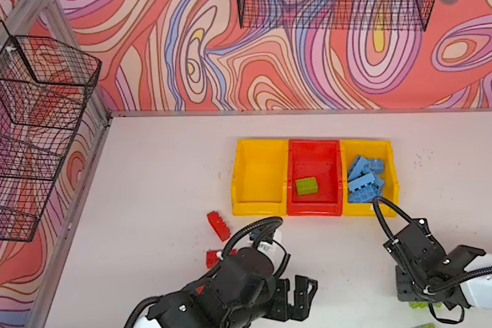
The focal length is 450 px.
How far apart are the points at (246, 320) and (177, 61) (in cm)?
75.1
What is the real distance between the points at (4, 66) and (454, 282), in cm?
83.8
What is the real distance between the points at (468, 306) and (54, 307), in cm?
77.3
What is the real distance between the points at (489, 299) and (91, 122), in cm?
108.1
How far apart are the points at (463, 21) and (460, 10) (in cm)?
3.4
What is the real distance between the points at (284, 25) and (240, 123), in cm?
31.5
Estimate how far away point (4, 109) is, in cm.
81.4
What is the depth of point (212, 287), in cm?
60.0
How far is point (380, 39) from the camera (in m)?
1.129
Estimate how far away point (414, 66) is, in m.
1.185
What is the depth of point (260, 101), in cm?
126.6
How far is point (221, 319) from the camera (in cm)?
58.5
